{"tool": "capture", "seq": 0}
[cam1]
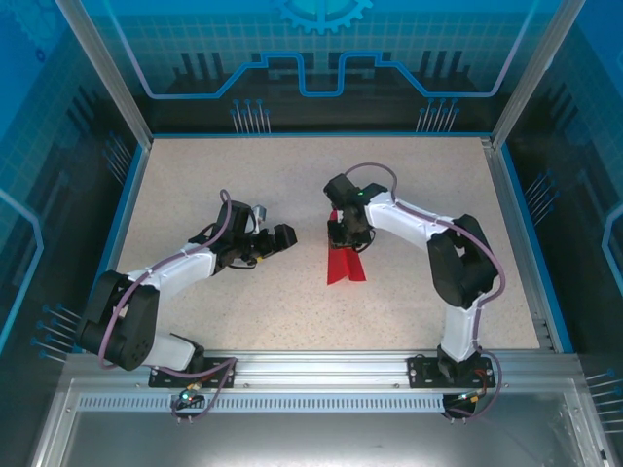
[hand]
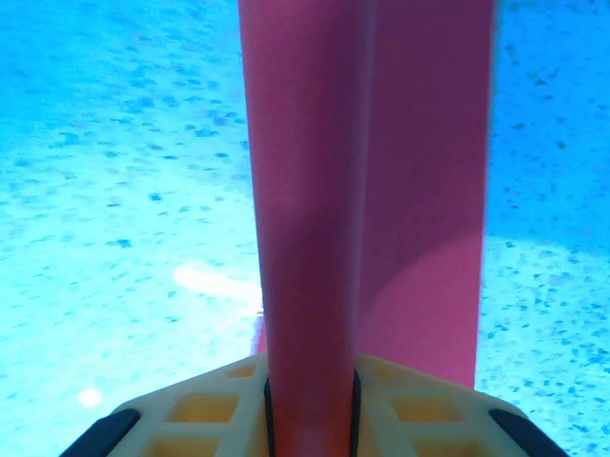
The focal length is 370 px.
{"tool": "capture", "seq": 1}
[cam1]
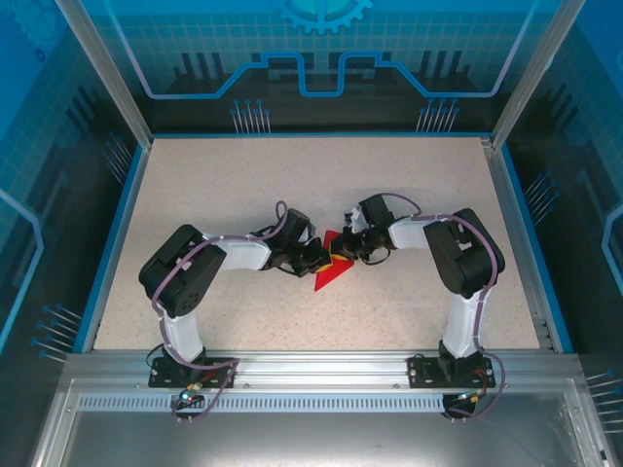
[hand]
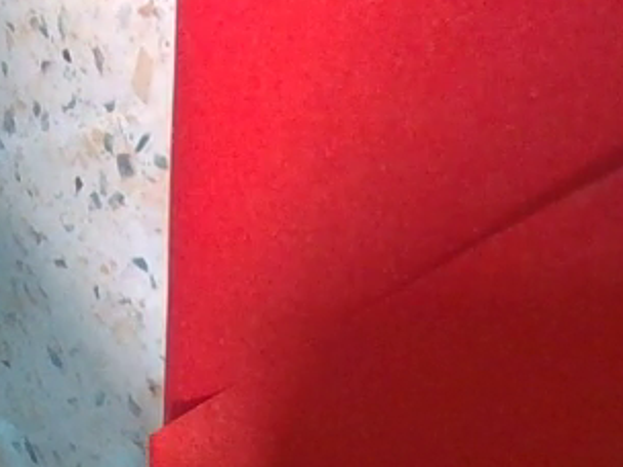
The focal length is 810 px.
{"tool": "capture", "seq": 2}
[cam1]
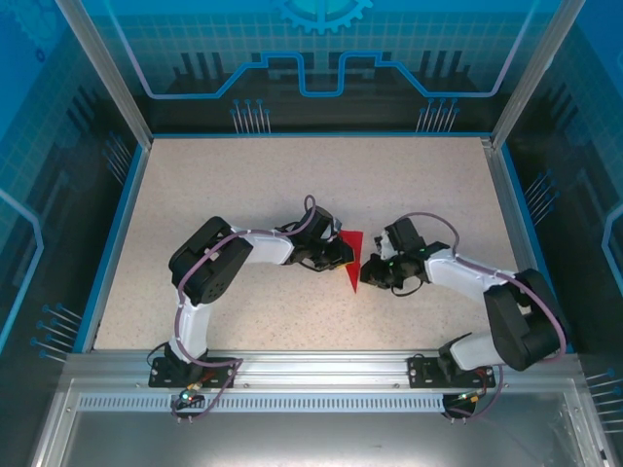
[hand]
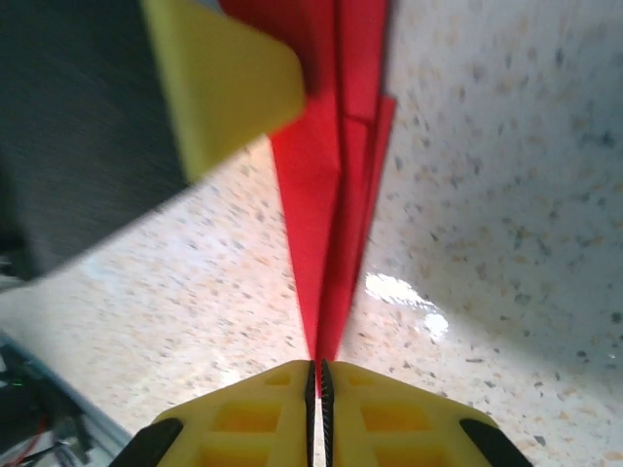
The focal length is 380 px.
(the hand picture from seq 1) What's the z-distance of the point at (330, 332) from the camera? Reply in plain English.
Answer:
That's 2.8 inches.
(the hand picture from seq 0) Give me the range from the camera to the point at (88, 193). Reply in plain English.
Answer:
I'd estimate 6.0 inches.
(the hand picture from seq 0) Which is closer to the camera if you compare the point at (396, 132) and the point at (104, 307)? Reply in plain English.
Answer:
The point at (396, 132) is closer to the camera.
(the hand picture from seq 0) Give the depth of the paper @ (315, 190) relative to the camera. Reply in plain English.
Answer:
It's 2.0 inches away.
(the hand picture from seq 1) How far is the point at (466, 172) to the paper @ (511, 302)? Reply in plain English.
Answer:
Straight line: 0.4 inches.
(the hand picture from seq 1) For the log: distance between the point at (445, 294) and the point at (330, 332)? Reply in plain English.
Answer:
Around 0.5 inches, point to point.
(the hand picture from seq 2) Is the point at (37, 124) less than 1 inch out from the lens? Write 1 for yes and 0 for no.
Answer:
0
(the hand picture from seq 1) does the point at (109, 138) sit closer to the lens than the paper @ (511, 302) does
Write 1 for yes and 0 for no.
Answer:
0
